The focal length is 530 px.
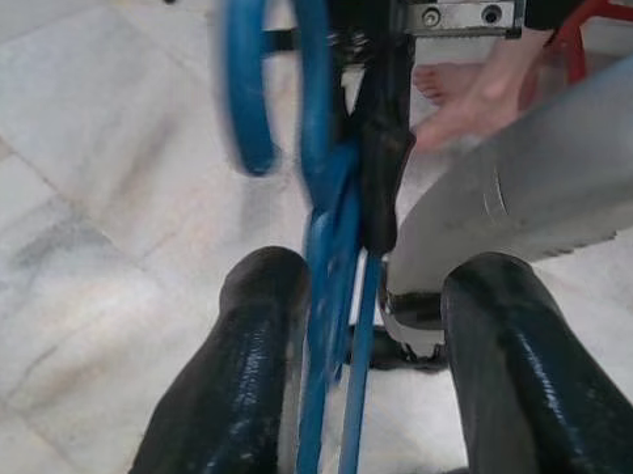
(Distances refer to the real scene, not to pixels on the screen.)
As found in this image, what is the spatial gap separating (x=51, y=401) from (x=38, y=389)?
0.03 m

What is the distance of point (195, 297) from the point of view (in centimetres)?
84.6

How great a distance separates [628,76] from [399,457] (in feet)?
2.18

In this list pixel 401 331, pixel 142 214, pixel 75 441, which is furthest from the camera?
pixel 142 214

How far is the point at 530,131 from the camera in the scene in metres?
0.31

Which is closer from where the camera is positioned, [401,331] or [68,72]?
[401,331]

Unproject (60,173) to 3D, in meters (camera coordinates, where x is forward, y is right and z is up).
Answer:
(0.919, -0.438, 0.108)

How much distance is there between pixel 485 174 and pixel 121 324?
66.7cm

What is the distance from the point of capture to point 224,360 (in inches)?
2.53

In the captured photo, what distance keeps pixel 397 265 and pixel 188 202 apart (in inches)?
21.50

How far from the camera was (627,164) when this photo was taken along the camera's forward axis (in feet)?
0.86

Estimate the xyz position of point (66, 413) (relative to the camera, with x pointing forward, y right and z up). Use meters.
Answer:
(0.781, -0.372, -0.262)

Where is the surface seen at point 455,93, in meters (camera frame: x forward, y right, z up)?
(0.898, 0.236, 0.243)

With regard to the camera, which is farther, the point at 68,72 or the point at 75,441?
the point at 68,72

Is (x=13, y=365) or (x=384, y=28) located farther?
(x=13, y=365)

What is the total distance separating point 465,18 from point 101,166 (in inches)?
33.16

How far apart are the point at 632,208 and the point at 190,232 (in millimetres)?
714

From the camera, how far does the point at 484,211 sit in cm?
33.9

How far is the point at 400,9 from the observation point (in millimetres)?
178

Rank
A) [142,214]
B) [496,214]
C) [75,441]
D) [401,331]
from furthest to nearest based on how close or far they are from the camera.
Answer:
[142,214] → [75,441] → [401,331] → [496,214]

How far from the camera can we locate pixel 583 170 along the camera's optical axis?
28.1 cm

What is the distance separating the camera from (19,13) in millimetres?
1029

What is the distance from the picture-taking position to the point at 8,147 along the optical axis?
36.87 inches
